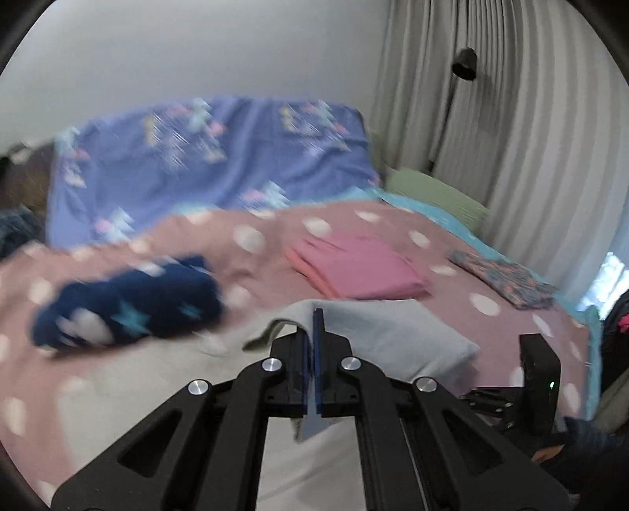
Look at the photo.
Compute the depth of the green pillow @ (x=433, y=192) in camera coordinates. 1036 mm
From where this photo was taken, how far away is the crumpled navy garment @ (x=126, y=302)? 263 mm
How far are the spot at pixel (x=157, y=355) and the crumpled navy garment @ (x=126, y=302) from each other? 87 mm
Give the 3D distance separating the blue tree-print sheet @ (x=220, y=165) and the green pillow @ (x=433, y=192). 948 mm
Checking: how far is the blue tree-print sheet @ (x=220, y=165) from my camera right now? 841 mm
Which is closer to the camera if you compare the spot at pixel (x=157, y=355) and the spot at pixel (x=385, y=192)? The spot at pixel (x=157, y=355)
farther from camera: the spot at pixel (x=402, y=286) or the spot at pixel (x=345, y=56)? The spot at pixel (x=345, y=56)
